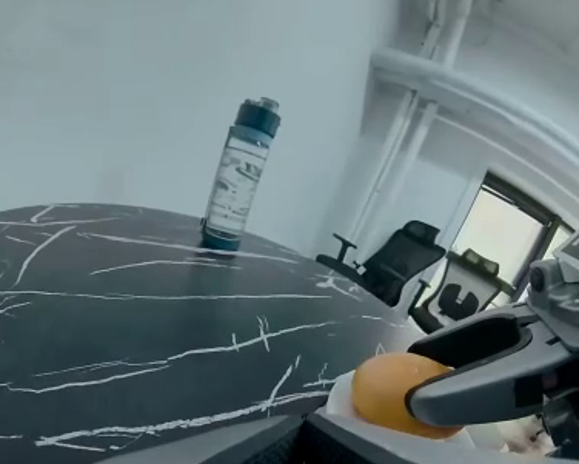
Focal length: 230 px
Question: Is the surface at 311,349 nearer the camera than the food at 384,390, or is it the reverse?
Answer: food at 384,390

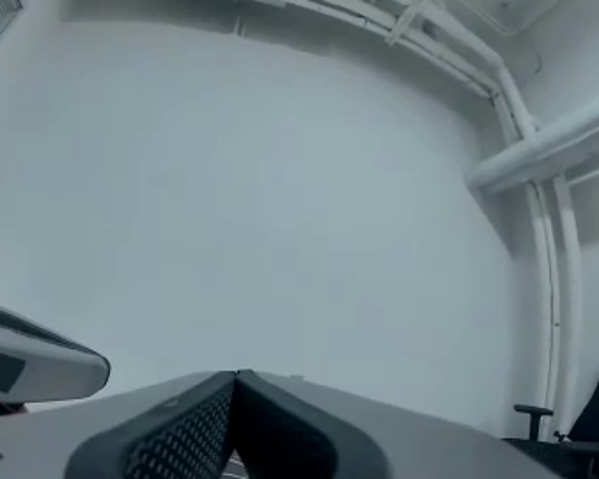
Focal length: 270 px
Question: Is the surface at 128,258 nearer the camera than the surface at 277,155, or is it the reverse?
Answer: surface at 128,258

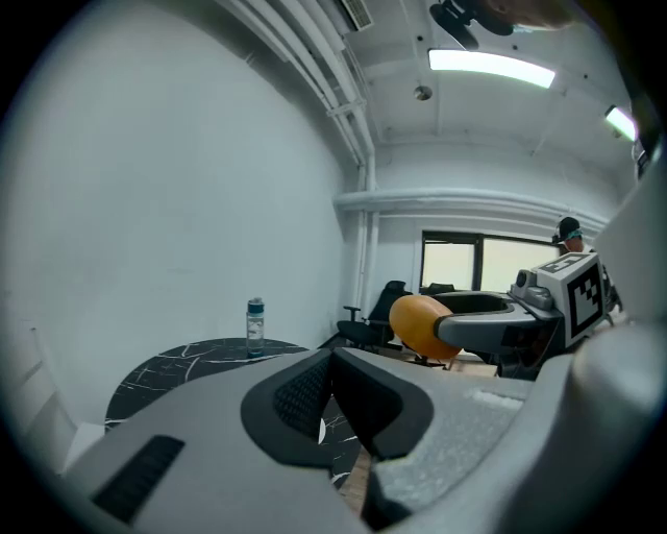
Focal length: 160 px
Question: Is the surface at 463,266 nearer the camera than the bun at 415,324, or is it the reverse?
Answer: bun at 415,324

